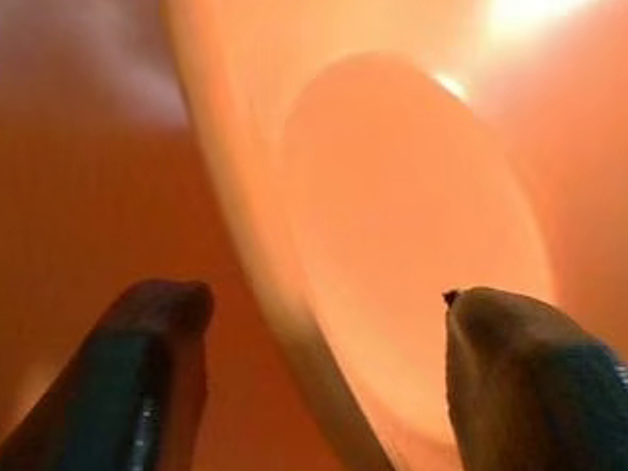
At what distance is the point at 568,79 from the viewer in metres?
0.220

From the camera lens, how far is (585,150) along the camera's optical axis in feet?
0.723

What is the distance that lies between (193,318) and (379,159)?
0.104 metres

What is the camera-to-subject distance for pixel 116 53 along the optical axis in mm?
143

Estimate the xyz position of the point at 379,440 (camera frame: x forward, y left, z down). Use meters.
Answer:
(0.085, -0.007, 0.022)

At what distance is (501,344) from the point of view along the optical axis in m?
0.083

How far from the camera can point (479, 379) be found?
0.284 ft

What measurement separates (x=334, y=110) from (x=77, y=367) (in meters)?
0.114

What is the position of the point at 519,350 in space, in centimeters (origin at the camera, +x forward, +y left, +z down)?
(7.9, -2.0, 1.1)

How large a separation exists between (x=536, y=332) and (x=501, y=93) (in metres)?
0.144

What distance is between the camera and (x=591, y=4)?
21.9cm

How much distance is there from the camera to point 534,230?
21.7 centimetres

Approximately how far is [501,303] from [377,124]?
0.324 ft

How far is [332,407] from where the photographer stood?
84 mm

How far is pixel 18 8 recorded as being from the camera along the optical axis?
0.134 m

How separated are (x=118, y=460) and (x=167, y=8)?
0.045 meters

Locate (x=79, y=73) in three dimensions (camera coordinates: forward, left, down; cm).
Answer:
(14.0, 4.2, -2.9)

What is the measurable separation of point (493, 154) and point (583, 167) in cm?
2.7
